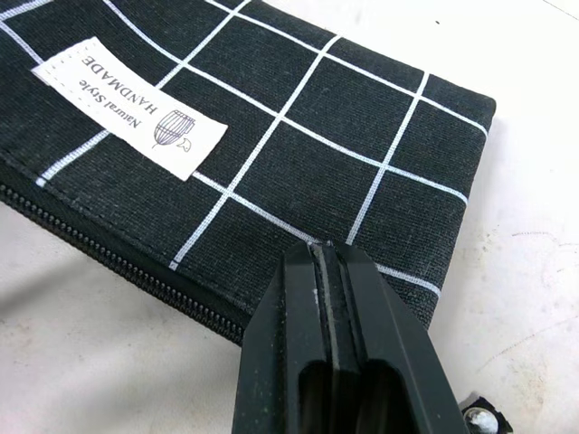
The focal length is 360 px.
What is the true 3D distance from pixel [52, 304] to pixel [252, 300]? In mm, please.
59 mm
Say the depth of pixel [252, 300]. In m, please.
0.092 m
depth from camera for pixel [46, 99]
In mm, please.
108 mm
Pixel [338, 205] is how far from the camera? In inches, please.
4.2 in
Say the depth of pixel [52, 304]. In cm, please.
10.1 cm
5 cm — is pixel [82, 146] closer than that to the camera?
no
